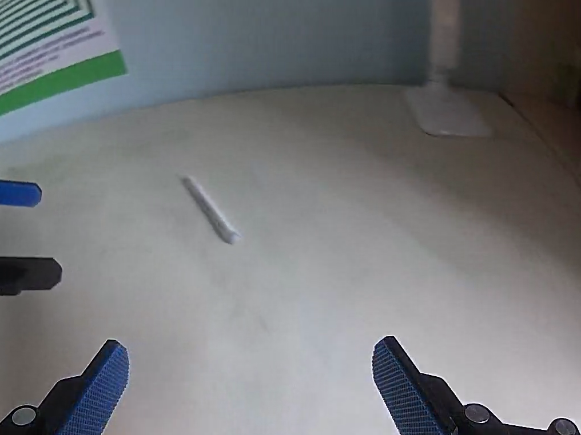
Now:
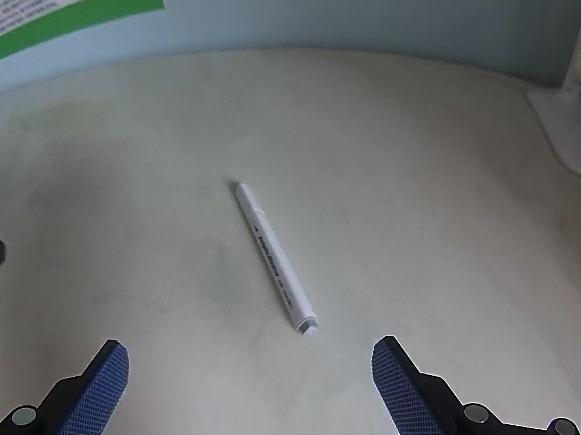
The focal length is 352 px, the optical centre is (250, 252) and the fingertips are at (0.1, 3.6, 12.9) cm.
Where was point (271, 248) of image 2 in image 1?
[229, 233]
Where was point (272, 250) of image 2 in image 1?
[230, 236]
